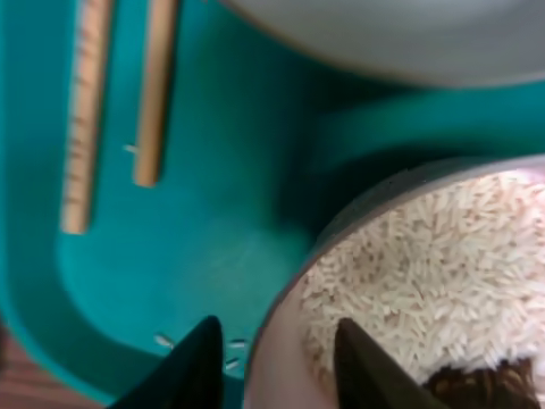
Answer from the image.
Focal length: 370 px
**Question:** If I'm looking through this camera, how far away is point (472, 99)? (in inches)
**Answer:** 3.8 inches.

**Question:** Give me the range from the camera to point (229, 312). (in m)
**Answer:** 0.130 metres.

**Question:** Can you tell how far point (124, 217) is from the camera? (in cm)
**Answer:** 12.1 centimetres.

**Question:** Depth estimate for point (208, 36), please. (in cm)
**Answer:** 9.9 centimetres.

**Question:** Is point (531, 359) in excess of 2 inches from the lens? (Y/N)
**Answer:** Y.

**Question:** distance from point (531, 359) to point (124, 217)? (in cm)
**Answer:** 13.4 centimetres.

